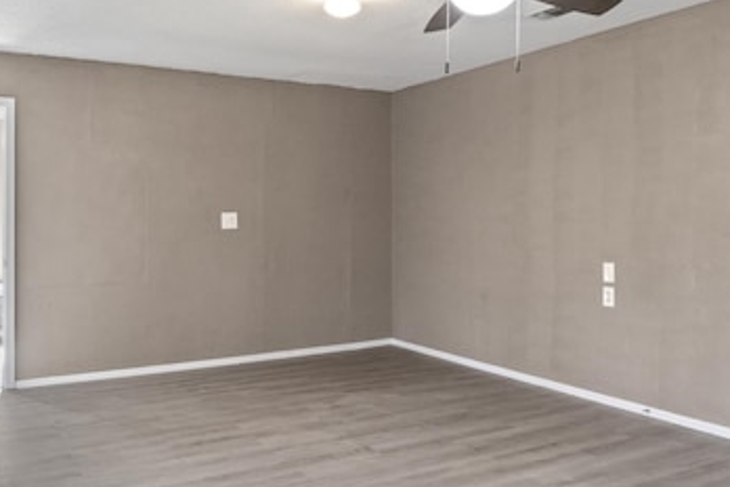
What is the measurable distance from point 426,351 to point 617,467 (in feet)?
9.67

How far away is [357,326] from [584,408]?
8.19 feet

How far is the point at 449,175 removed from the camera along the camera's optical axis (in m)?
6.16

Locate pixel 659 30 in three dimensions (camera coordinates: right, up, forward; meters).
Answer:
(1.80, 1.30, 4.38)

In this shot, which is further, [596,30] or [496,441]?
[596,30]

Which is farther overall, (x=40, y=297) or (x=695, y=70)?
(x=40, y=297)

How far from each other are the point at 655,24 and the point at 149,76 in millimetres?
3709

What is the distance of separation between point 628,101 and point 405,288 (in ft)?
9.30

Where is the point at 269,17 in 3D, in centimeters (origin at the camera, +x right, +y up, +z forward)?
(-58, 137, 427)

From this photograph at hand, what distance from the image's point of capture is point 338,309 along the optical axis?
6.57 meters

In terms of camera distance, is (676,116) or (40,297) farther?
(40,297)

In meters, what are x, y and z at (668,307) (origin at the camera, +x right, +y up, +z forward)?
(1.84, -0.39, 4.39)

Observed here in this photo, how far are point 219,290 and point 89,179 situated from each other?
4.54 feet

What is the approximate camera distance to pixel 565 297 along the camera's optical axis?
511cm

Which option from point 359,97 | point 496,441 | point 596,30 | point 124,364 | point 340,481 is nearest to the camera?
point 340,481

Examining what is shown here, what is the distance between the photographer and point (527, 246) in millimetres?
5424

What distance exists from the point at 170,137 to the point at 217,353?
1.84 meters

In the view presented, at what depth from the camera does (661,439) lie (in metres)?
4.04

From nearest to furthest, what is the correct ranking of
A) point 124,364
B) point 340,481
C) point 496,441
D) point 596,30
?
point 340,481
point 496,441
point 596,30
point 124,364

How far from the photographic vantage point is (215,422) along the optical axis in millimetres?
4286

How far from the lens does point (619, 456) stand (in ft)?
12.3

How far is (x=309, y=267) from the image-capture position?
6402 mm

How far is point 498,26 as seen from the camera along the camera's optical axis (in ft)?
15.0
